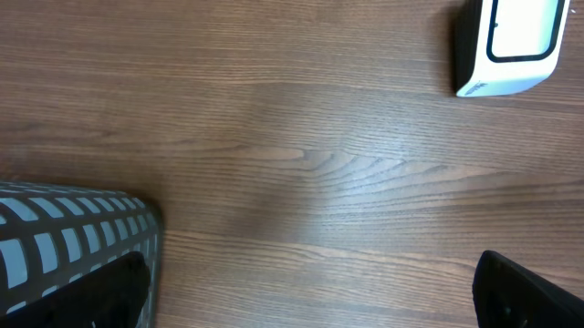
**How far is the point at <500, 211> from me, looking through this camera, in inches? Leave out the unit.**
14.9

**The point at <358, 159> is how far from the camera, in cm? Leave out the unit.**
38.6

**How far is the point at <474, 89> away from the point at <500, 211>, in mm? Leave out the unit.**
160

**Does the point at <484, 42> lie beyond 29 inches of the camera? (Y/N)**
N

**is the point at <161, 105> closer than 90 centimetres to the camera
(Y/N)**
Y

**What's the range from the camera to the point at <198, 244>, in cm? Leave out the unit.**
39.1

